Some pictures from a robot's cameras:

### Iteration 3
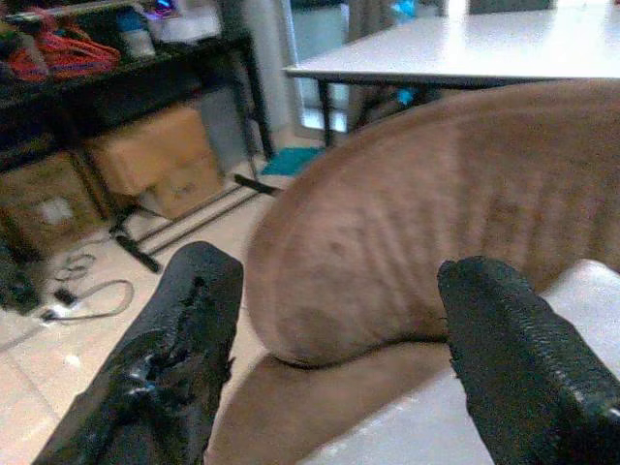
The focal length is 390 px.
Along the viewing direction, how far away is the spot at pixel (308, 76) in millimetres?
811mm.


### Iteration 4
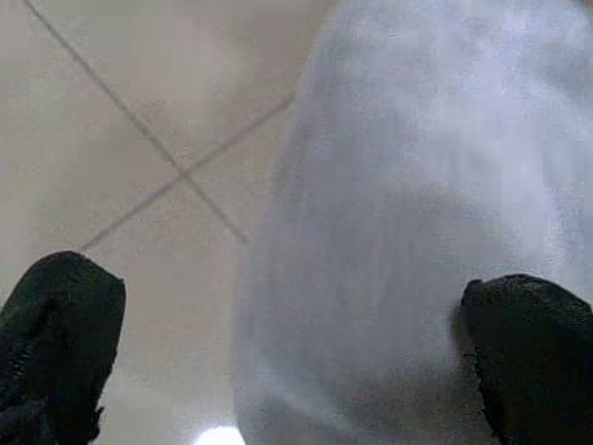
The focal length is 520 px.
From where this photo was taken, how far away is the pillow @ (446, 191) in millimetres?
126mm.

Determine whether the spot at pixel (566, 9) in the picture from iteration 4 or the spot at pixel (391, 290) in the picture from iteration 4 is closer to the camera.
The spot at pixel (391, 290) in the picture from iteration 4.


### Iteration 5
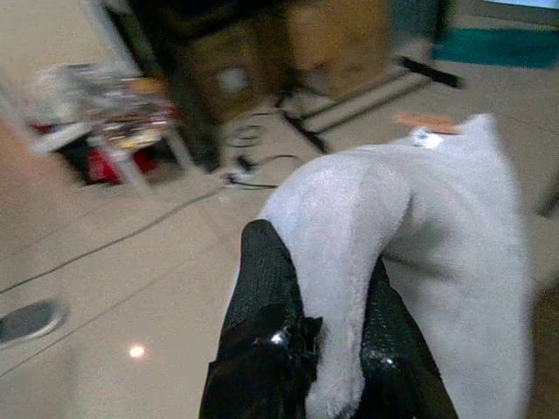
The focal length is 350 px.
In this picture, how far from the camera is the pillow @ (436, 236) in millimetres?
102mm.

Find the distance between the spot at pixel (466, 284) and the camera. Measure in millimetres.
105mm.

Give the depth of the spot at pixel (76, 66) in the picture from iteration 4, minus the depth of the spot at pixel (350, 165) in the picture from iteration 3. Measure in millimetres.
109mm.

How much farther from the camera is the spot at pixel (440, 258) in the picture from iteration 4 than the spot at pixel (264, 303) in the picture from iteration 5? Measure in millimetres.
57mm.


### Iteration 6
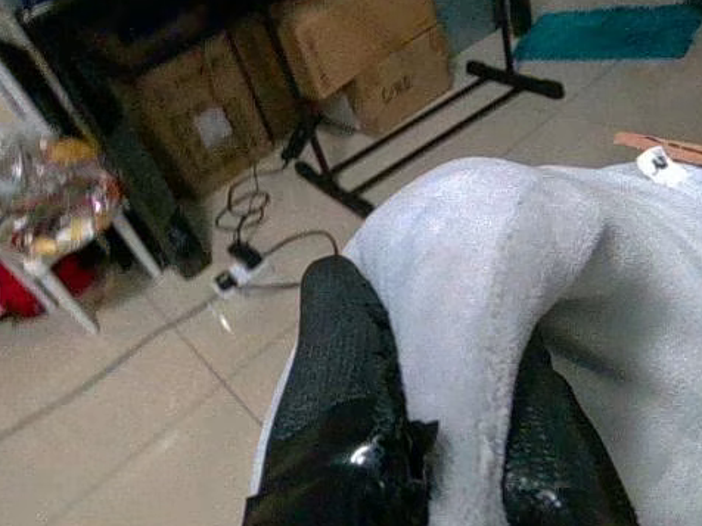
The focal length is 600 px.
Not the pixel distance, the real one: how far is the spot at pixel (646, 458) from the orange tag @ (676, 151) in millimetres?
129mm.

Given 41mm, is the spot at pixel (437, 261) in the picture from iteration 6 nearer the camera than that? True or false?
False.

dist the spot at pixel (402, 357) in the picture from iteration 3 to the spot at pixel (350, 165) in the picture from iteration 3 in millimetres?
299mm.

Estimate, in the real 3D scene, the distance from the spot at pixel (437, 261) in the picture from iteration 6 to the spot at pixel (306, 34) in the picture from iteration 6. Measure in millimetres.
1421mm.

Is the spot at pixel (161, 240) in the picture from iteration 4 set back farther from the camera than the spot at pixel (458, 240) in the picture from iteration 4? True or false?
True.

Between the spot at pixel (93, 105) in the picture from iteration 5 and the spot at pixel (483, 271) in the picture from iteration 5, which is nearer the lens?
The spot at pixel (483, 271) in the picture from iteration 5.

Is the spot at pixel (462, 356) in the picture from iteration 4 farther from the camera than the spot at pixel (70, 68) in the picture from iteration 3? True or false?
False.

